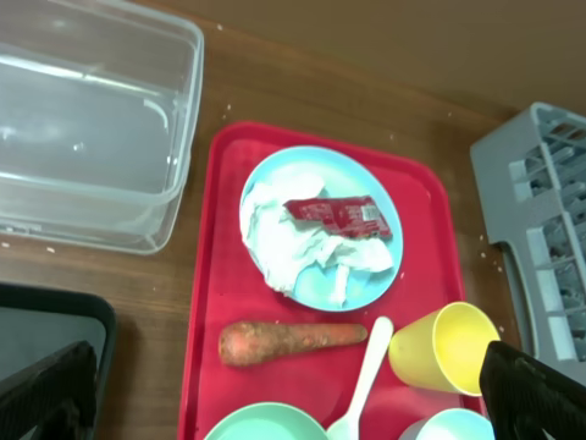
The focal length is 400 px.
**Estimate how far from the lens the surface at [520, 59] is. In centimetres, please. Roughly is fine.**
54

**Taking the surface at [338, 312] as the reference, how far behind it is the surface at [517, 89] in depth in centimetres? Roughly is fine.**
19

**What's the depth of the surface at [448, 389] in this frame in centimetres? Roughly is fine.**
33

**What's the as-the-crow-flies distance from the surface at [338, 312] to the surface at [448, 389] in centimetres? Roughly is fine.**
12

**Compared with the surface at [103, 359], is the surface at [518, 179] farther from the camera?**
Yep

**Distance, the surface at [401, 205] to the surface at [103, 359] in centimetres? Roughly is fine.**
36

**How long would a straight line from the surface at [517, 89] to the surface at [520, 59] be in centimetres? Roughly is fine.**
6

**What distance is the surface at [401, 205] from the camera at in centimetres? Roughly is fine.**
49

